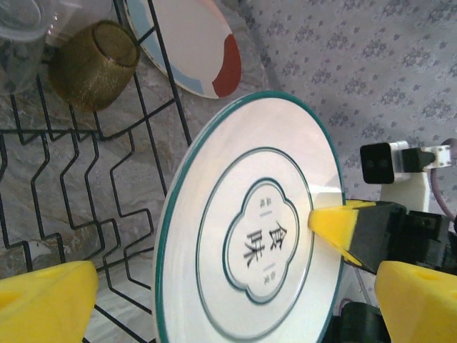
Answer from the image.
The estimated depth of the green-rimmed plate near column 250, row 235 from the camera is 18.6 centimeters.
Taken left-right from the claw, the green-rimmed plate near column 250, row 235 is located 1.0 centimeters right.
